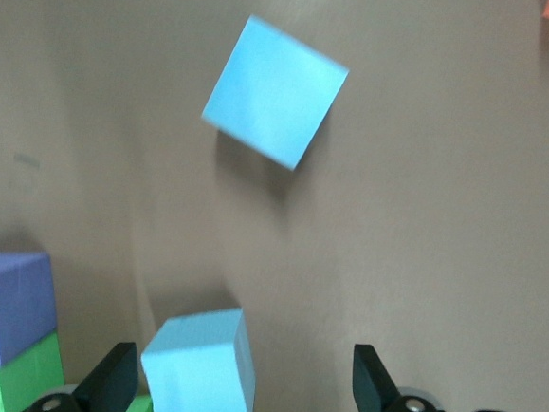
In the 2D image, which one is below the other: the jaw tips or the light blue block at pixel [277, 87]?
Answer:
The jaw tips
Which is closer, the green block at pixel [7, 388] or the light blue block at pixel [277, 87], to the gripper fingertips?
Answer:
The light blue block
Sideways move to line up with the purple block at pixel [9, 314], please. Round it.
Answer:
Left by 16 centimeters
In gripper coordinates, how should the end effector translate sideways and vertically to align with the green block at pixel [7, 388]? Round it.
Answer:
Left by 16 centimeters, down by 5 centimeters
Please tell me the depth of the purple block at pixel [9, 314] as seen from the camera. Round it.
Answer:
~24 centimeters
